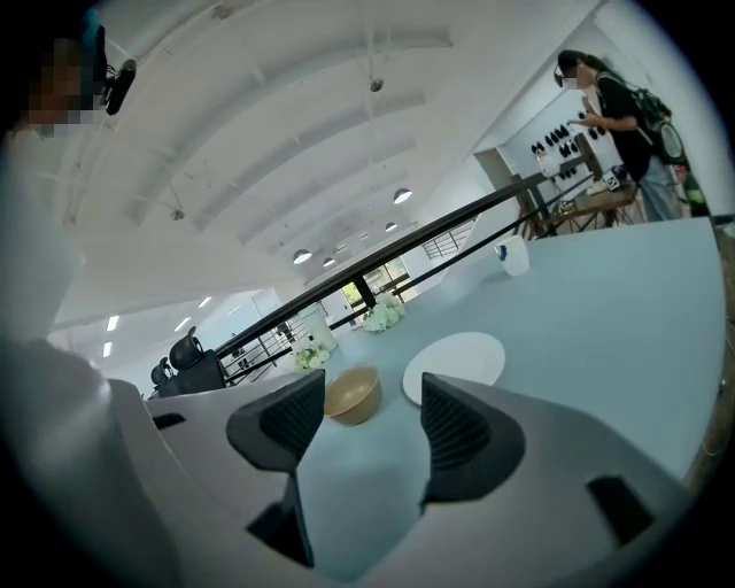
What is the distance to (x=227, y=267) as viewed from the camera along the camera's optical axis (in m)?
3.505

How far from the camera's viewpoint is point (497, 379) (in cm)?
16.5

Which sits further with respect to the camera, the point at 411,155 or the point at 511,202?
the point at 411,155

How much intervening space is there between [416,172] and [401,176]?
0.474 metres

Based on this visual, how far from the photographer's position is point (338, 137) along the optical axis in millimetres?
2713

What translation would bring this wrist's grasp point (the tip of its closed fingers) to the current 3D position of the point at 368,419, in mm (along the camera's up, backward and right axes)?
(-133, -110, 6)

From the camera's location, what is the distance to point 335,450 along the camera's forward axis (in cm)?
18.1

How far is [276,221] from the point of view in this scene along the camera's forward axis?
4114mm

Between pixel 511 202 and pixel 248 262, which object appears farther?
pixel 248 262

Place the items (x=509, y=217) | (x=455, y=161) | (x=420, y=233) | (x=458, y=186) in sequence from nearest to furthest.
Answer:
(x=420, y=233) → (x=509, y=217) → (x=455, y=161) → (x=458, y=186)

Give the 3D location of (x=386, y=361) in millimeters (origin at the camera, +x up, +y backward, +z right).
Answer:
(-152, -356, 37)

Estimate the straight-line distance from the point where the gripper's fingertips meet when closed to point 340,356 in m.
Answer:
0.450

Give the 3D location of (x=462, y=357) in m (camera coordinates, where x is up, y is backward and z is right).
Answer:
(-0.103, -0.239, 0.143)

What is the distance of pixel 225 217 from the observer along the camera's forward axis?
2996 mm

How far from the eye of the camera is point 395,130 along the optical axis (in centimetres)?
304.3

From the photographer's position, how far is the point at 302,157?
2.812 m

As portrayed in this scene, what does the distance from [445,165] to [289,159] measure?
3420 mm

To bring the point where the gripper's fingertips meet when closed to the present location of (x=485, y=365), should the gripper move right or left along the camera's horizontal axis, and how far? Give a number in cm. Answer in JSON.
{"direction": "right", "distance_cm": 16.1}

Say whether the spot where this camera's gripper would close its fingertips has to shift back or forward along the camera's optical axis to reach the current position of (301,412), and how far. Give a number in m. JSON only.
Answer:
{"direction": "back", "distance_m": 0.036}

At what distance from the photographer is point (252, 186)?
2.771 meters

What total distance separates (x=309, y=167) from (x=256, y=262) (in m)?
3.072

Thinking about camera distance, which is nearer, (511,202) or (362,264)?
(362,264)

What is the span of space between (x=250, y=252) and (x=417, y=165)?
5.336 m

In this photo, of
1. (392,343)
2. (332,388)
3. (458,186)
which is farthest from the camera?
(458,186)

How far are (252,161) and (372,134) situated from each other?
248.4cm

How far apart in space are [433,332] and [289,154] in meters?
3.838

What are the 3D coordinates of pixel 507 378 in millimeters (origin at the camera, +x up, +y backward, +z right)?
(-102, -157, 159)
